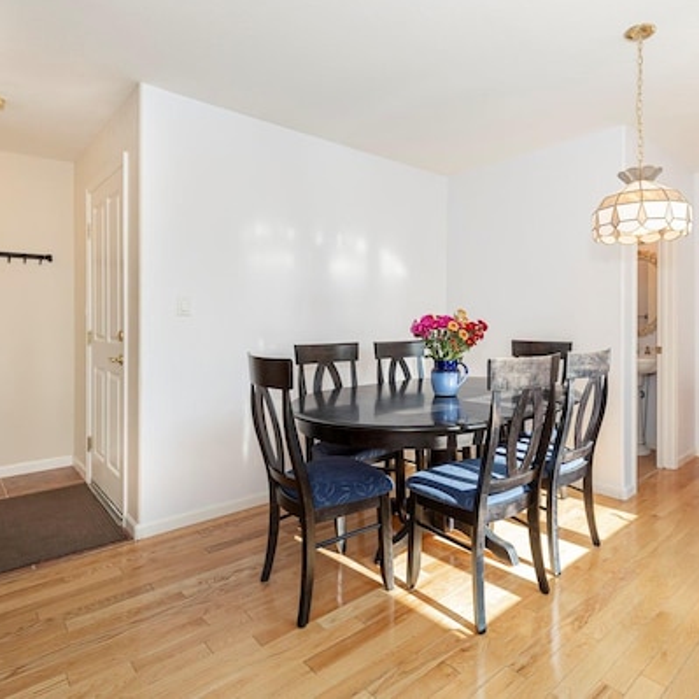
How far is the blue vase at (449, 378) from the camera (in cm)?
252.7
